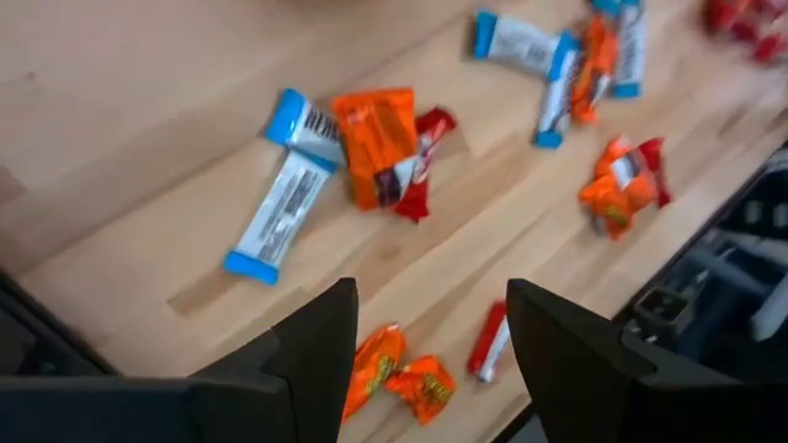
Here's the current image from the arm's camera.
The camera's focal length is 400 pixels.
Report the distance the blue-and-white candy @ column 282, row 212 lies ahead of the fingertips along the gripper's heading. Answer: 14.5 cm
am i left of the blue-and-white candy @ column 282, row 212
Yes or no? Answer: no
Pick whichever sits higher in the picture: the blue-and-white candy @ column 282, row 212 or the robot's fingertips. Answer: the blue-and-white candy @ column 282, row 212
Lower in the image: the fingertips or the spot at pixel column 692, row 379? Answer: the spot at pixel column 692, row 379
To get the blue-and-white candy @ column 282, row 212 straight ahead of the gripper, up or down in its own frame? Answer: down
